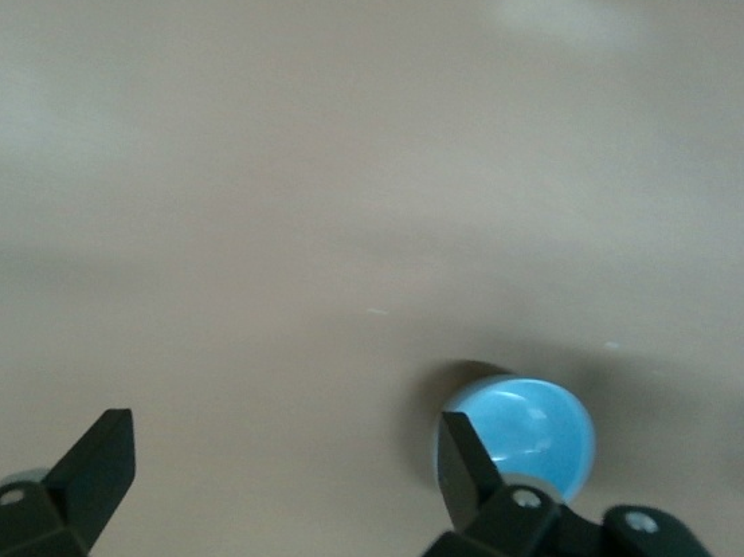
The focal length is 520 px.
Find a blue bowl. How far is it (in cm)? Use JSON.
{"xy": [533, 427], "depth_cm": 46.2}
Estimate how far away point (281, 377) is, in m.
0.459
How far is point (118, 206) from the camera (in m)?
0.427
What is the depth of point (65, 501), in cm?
11.5
